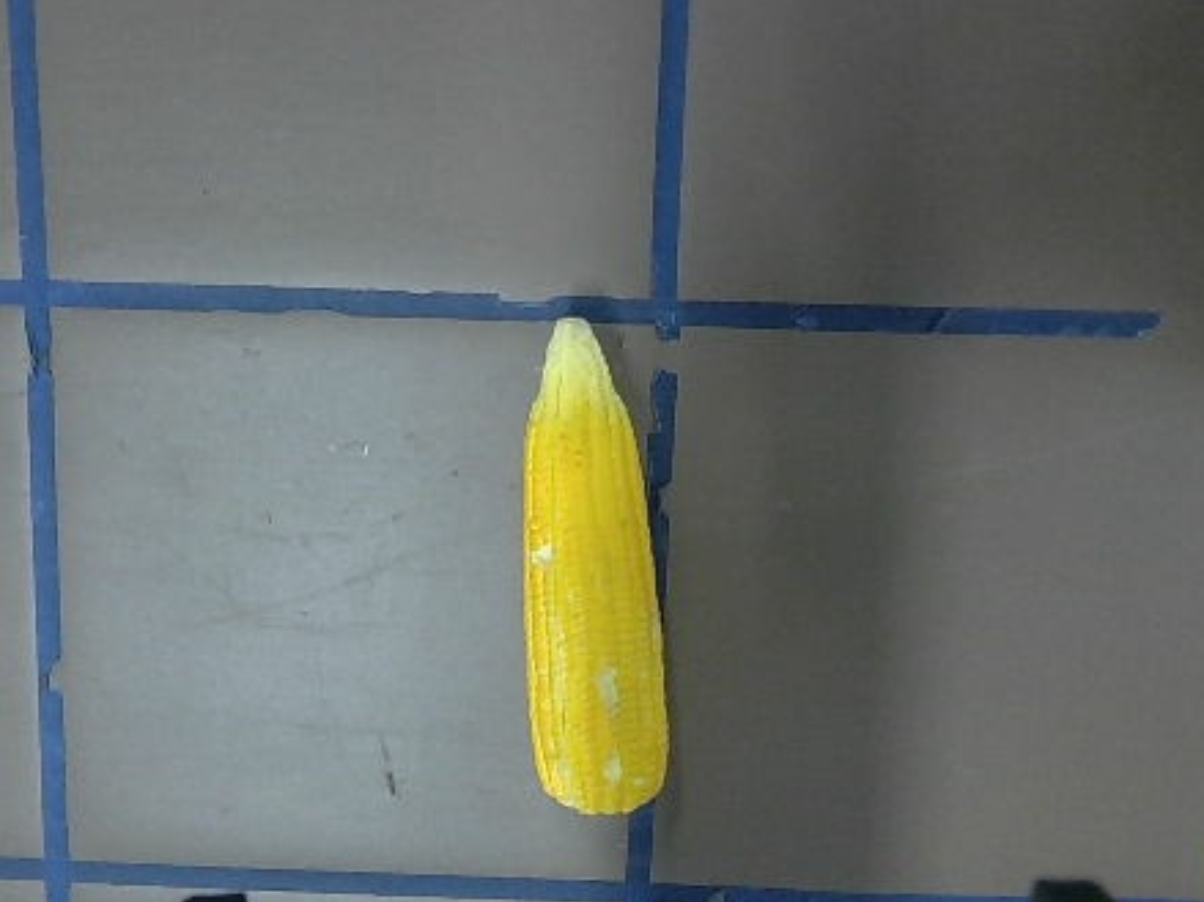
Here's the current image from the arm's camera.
Teleop here, how wide is the corn so I can set the jaws? Give it in centimetres.
4.6cm

From the image, estimate how long the corn really is. Give it in centimetres.
18.3cm

From the camera, how far is the corn? Give it in centimetres.
45.1cm

